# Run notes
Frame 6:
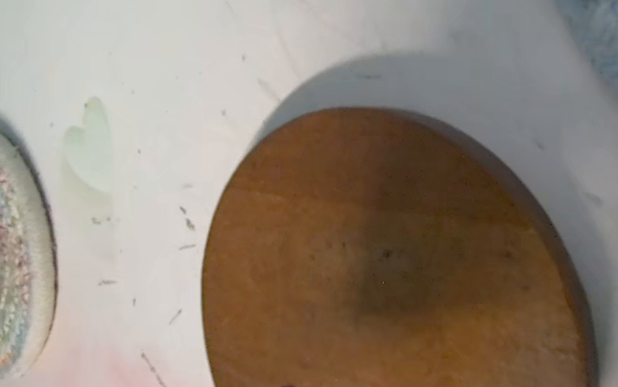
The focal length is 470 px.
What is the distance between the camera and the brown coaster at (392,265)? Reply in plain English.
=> I'd say 108 millimetres.
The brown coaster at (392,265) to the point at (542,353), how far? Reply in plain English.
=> About 36 millimetres, straight-line.
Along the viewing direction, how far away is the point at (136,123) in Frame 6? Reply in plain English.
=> Somewhere near 189 millimetres.
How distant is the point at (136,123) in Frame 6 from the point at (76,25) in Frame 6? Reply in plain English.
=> It's about 49 millimetres.
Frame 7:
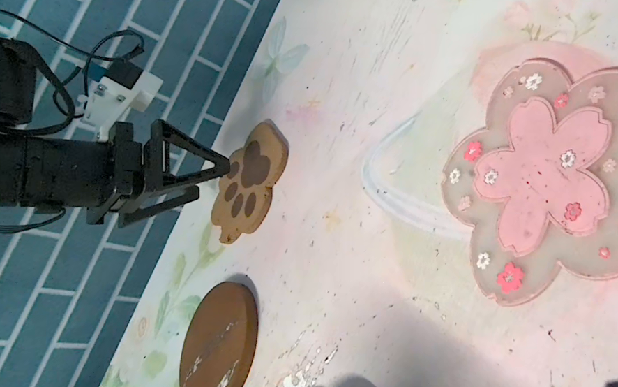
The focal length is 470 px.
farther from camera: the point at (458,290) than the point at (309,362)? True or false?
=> False
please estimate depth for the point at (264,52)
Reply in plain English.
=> I'd estimate 636 millimetres.
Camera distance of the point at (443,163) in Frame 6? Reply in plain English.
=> Depth: 97 millimetres.
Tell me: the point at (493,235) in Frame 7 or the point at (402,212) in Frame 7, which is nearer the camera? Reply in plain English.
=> I'd say the point at (493,235) in Frame 7.
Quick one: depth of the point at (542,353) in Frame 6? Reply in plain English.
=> Roughly 88 millimetres from the viewpoint.
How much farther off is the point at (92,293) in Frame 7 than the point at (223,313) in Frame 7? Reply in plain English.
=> Just about 221 millimetres.
